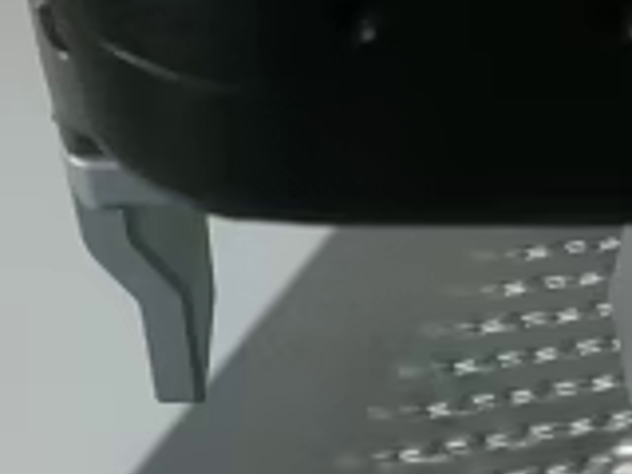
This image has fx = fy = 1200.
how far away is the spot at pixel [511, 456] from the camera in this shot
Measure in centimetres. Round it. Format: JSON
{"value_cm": 35}
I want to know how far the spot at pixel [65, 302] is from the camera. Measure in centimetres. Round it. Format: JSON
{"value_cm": 38}
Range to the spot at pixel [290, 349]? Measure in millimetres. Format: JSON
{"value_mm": 371}
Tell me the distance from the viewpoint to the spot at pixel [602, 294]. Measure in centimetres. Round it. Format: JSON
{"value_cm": 41}
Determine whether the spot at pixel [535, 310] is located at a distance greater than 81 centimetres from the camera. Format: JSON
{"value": false}
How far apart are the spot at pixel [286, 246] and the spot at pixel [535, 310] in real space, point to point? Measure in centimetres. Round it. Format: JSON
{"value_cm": 9}
